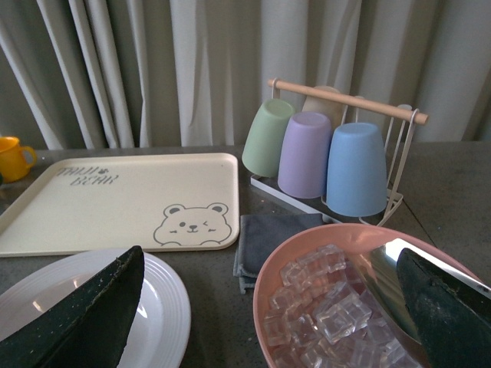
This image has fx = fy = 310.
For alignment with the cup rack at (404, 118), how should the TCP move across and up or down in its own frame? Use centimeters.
18.9 cm to the right; 4.5 cm down
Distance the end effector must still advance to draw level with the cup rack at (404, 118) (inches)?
11.7 in
